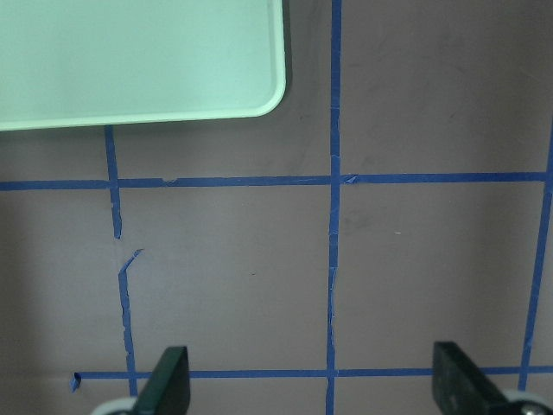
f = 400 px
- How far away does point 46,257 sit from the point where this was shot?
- About 45.6 cm
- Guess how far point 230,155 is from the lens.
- About 43.0 cm
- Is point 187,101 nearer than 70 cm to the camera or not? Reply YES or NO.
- YES
